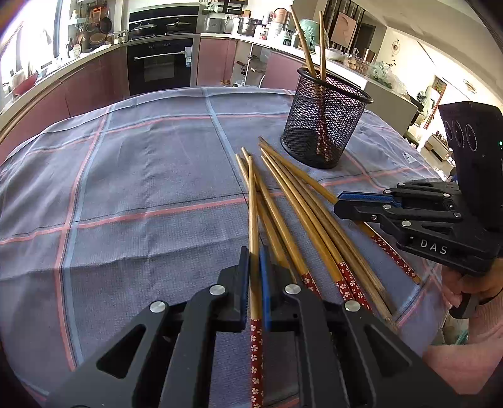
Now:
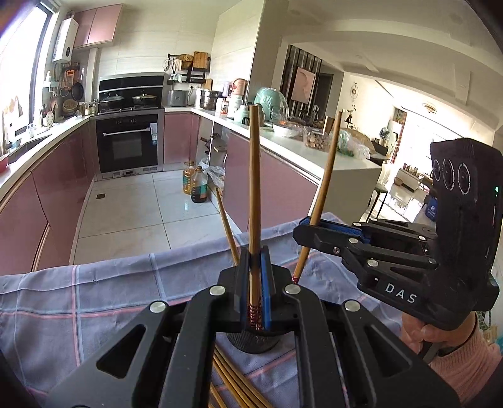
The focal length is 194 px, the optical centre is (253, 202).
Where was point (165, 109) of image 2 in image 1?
[201, 34]
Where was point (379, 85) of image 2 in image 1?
[421, 48]
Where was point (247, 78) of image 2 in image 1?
[288, 9]
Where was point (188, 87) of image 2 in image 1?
[224, 17]
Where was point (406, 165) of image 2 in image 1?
[438, 132]
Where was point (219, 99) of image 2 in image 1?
[258, 27]
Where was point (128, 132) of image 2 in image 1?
[161, 55]
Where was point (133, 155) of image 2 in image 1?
[165, 77]
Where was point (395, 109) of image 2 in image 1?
[436, 78]
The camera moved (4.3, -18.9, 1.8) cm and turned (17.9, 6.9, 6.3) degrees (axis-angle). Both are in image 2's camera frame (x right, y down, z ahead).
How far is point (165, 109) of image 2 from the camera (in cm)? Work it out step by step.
Match in image 1: (201, 34)
Lens distortion: too large to triangulate
Estimated depth: about 182.5 cm
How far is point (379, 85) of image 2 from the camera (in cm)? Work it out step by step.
Match in image 1: (421, 48)
Lens distortion: too large to triangulate
Estimated depth: about 386.7 cm
